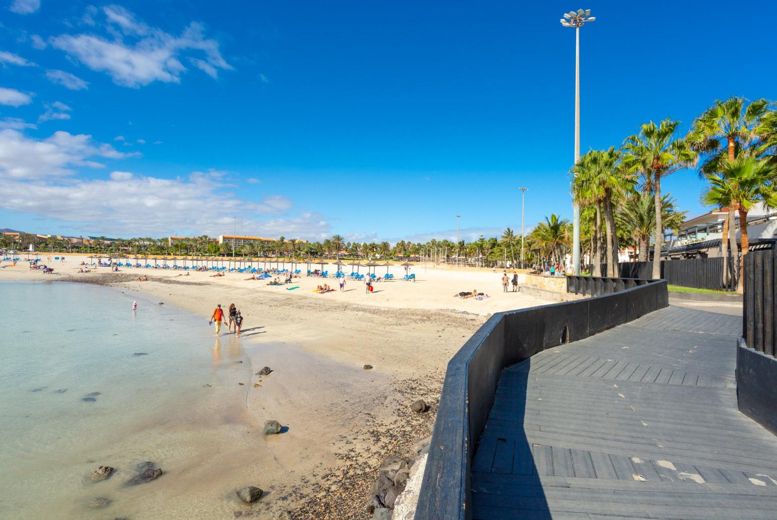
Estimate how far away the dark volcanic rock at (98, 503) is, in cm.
598.4
